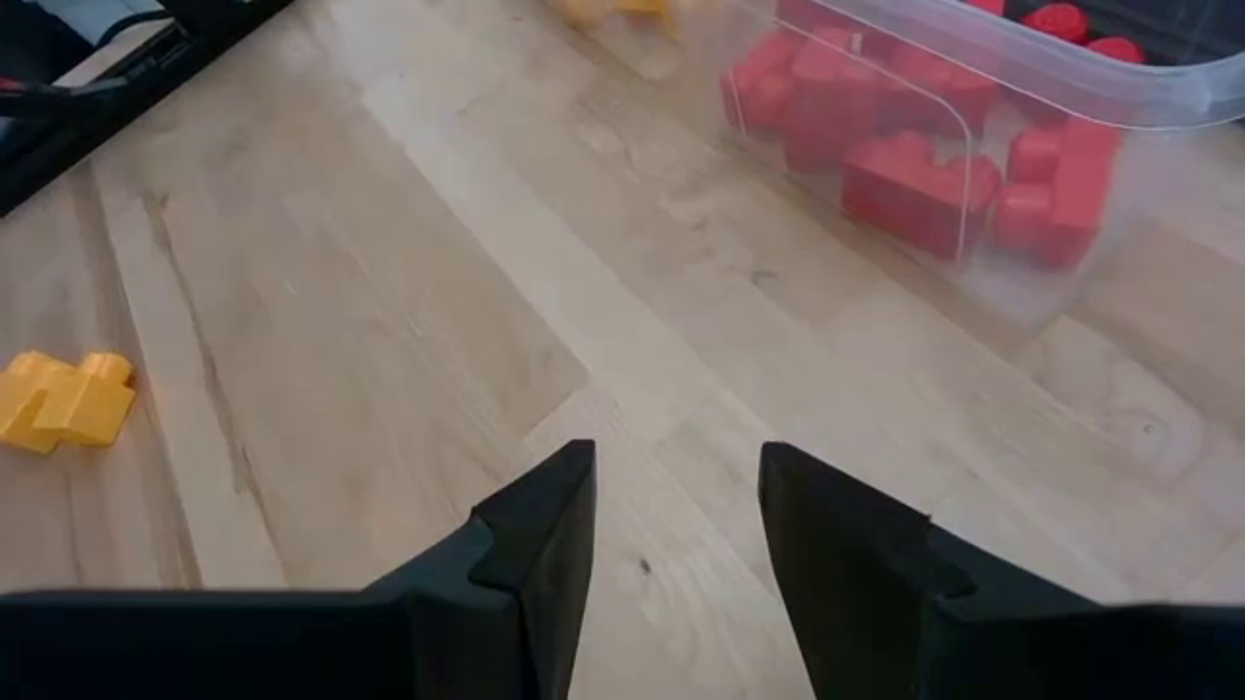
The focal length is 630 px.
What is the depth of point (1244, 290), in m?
0.258
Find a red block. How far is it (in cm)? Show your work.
Location: (905, 193)
Opposite edges: (845, 160), (986, 216)
Size in the image = sqrt((986 - 845)^2 + (216 - 160)^2) = 152 px
True size: about 6.8 cm
Depth = focal length * true size / size in the image = 630 * 6.8 / 152 = 28.2 cm
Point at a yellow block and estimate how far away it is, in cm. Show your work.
Location: (35, 370)
Opposite edges: (20, 446), (40, 355)
Size in the image = sqrt((40 - 20)^2 + (446 - 355)^2) = 93 px
True size: about 6.2 cm
Depth = focal length * true size / size in the image = 630 * 6.2 / 93 = 42.0 cm
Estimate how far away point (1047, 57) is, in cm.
15.7
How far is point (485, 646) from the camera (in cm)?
4.6
